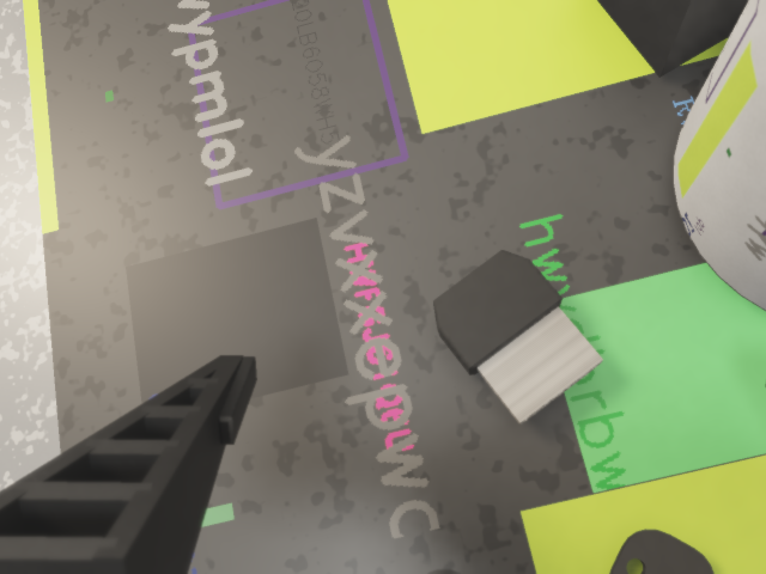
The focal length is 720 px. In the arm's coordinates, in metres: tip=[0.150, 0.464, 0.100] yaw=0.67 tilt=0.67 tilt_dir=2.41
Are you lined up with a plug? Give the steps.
Plug: at (514, 334)
Where the gripper would land if lowered straight down: (508, 390)
Offset right in the image: about 0.002 m
Offset up in the image: about 0.012 m
Image right, in the arm's axes = (cos(yaw), sin(yaw)) = (cos(0.67), sin(0.67)) = (0.784, 0.621)
Image up, in the arm's axes = (-sin(yaw), cos(yaw)) = (-0.621, 0.784)
Move = offset right * image right + offset up * image up = 0.002 * (0.784, 0.621) + 0.012 * (-0.621, 0.784) = (-0.006, 0.011) m
Goal = tip + move = (0.150, 0.464) + (-0.006, 0.011) = (0.144, 0.475) m
Length of the move = sqrt((-0.006)^2 + 0.011^2) = 0.013 m
Lined up (within 0.02 m)? 0.013 < 0.02, so yes
